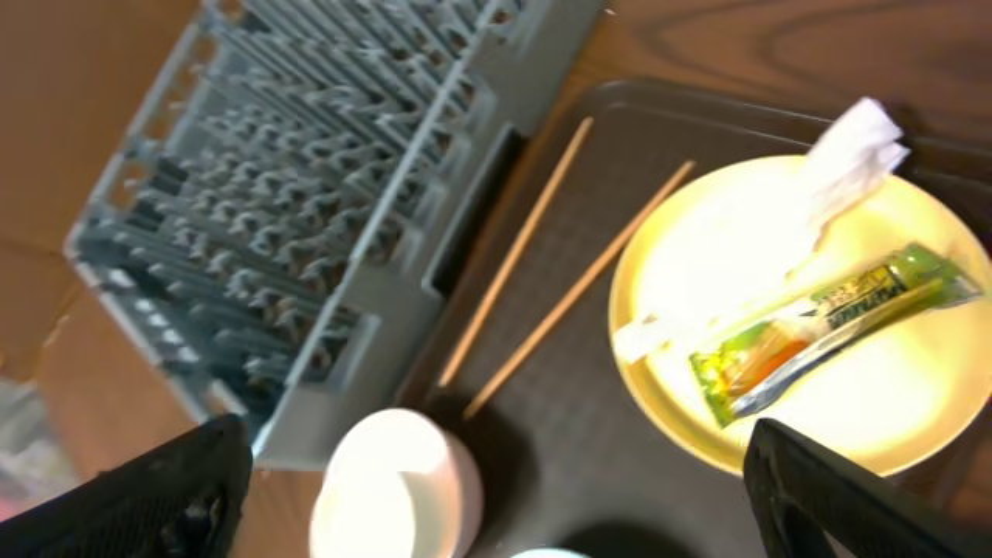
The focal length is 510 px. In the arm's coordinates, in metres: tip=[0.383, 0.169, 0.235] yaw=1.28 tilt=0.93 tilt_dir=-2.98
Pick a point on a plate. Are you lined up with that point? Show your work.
Plate: pixel (729, 247)
Spot straight below the gripper: (702, 472)
Error right in the picture: about 0.036 m
Error up in the picture: about 0.124 m
Picture right, in the arm's axes = (cos(yaw), sin(yaw)) = (cos(1.28), sin(1.28)) = (0.287, 0.958)
Picture up, in the arm's axes = (-sin(yaw), cos(yaw)) = (-0.958, 0.287)
Move = error right * picture right + error up * picture up = 0.036 * (0.287, 0.958) + 0.124 * (-0.958, 0.287) = (-0.108, 0.070) m
Goal = tip + move = (0.383, 0.169) + (-0.108, 0.070) = (0.275, 0.239) m
Distance to move = sqrt((-0.108)^2 + 0.070^2) = 0.129 m
Lined up (within 0.02 m)? 0.129 >= 0.02, so no
